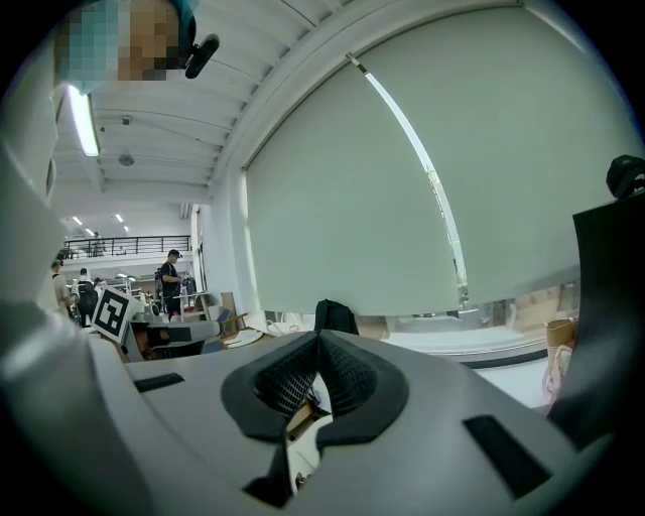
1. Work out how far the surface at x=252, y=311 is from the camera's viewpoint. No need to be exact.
I'd say 1520 mm.
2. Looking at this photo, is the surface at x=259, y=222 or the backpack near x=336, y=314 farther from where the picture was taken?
The surface at x=259, y=222, I'd say.
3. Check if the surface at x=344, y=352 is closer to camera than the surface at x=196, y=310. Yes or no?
Yes
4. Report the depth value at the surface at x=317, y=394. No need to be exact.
I'd say 790 mm.
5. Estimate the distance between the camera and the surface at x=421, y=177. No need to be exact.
About 575 mm.
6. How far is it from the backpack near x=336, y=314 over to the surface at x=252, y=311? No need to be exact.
I get 1102 mm.
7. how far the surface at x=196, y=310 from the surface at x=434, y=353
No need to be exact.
roughly 3084 mm
